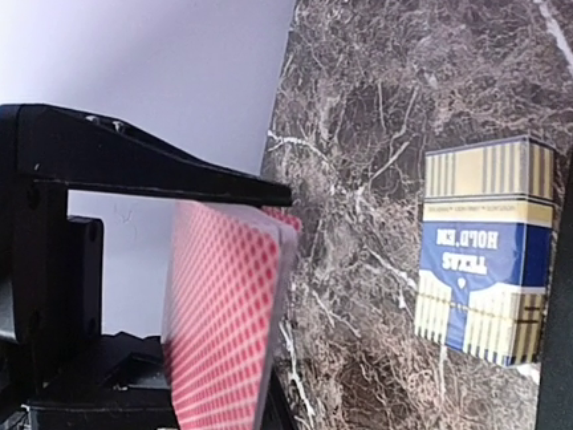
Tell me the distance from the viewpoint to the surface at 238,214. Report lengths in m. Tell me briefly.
In camera coordinates, the surface at 238,214 has a depth of 0.106 m.
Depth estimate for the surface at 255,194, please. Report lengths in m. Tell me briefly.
From the viewpoint of this photo, the surface at 255,194 is 0.129 m away.
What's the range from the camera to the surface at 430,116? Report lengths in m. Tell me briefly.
Looking through the camera, the surface at 430,116 is about 0.248 m away.
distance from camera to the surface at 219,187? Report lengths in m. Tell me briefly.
From where the picture was taken, the surface at 219,187 is about 0.124 m away.
